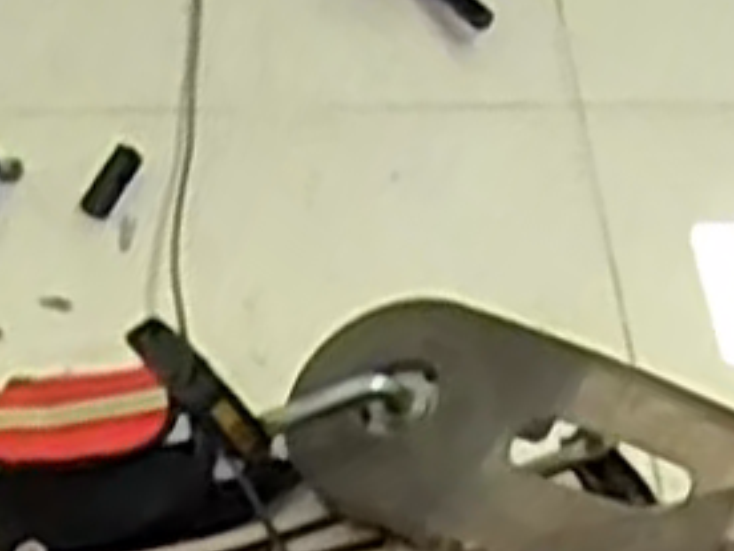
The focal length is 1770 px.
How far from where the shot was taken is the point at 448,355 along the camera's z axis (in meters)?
0.98

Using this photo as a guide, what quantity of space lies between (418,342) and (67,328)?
334 mm

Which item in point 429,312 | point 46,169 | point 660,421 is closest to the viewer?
point 660,421

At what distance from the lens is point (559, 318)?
1.34 m

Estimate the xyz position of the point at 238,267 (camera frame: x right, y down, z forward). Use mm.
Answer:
(-92, -5, 1285)

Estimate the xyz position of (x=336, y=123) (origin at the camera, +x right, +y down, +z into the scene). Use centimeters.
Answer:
(-2.3, -11.7, 139.8)

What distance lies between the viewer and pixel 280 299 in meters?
1.28

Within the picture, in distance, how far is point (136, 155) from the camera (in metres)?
1.35

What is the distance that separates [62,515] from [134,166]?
34.3 cm

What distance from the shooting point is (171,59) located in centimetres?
143.5

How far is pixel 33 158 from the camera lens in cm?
134.4

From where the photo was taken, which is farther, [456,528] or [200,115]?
[200,115]

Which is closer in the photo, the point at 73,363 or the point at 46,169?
the point at 73,363

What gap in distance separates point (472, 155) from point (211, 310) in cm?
25.0

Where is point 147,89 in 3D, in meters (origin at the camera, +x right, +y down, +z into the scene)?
(-0.169, -0.144, 1.409)

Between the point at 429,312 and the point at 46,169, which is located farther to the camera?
the point at 46,169

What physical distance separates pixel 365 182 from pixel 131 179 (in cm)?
17.7

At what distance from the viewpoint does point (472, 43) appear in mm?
1437

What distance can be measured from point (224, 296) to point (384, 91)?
24.2 cm

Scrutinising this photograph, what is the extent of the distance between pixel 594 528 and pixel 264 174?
540mm

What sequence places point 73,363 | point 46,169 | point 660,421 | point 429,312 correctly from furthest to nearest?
point 46,169 > point 73,363 > point 429,312 > point 660,421

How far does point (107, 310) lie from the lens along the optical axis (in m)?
1.24

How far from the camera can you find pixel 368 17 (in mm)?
1462
